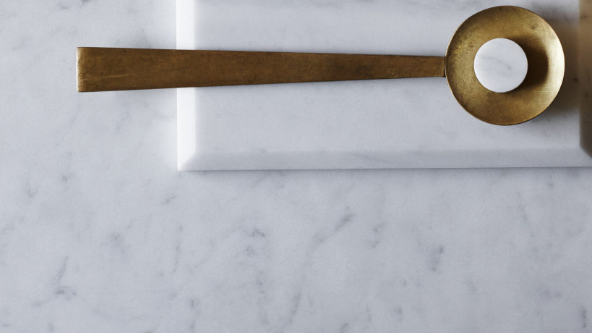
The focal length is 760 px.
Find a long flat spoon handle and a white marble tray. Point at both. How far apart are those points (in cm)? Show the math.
Long flat spoon handle: pixel (236, 68), depth ~ 27.8 cm
White marble tray: pixel (376, 27), depth ~ 28.3 cm
Gap across the image ~ 5.4 cm
Depth gap = 28.3 - 27.8 = 0.5 cm
Distance = sqrt(gap across the image**2 + depth gap**2) = sqrt(5.4**2 + 0.5**2) = 5.4 cm
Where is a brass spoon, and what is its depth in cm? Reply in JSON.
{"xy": [349, 67], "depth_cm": 27.8}
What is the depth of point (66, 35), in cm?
29.2
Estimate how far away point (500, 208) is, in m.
0.288
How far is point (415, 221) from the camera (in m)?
0.289
